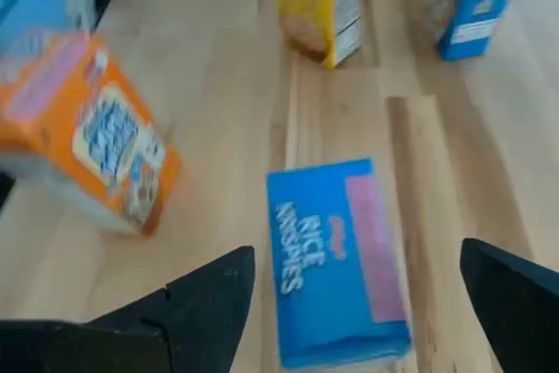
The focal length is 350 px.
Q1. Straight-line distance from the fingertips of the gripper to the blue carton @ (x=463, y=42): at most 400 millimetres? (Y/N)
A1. Y

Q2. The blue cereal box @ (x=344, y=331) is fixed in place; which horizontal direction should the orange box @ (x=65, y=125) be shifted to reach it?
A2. right

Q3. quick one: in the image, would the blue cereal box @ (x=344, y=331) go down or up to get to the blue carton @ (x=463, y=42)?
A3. up

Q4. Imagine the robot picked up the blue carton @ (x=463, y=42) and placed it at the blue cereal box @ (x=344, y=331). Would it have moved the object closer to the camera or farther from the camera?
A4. closer

